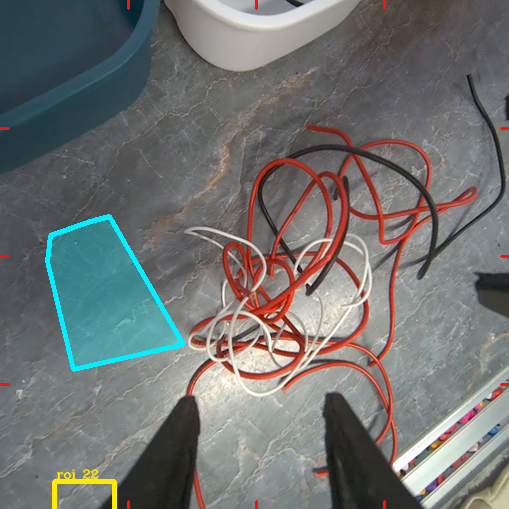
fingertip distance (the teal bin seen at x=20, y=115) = 14.4 cm
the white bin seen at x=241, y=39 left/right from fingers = left by 0.6 cm
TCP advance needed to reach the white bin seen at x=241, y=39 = 12.8 cm
